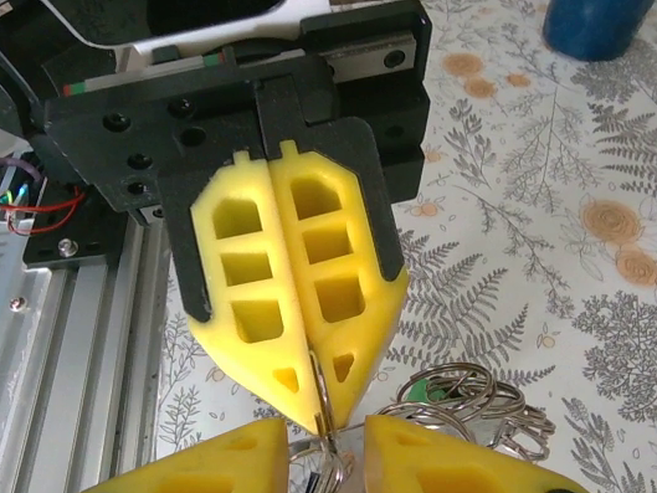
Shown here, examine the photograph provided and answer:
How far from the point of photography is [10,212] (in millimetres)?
359

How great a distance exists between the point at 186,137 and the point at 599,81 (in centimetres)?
45.5

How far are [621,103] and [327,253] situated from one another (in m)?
0.428

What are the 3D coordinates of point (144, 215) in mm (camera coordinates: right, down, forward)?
(-59, -10, 153)

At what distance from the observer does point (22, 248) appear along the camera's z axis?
0.363m

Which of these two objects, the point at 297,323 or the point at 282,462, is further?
the point at 297,323

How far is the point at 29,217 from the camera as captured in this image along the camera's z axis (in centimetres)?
38.1

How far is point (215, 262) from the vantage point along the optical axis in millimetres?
108

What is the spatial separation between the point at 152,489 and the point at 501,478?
0.048m

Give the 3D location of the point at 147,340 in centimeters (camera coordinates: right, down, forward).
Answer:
(-11.9, 6.2, 31.5)

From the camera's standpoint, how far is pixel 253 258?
4.31 inches

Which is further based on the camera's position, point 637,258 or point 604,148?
point 604,148

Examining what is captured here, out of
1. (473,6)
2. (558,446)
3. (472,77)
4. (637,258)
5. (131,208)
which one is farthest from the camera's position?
(473,6)

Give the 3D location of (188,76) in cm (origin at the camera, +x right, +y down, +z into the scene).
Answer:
(-3.4, -4.1, 11.8)

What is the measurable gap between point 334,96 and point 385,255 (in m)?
0.040

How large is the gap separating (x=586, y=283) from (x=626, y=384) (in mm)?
69

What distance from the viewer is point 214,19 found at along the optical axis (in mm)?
103

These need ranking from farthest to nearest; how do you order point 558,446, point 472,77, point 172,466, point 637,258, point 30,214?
point 472,77, point 30,214, point 637,258, point 558,446, point 172,466

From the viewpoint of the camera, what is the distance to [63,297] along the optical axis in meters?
0.336

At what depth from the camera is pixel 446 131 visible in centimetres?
42.1

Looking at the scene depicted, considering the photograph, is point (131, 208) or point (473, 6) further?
point (473, 6)

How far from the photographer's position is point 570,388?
27.9 cm

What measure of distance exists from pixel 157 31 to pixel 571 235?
323 millimetres
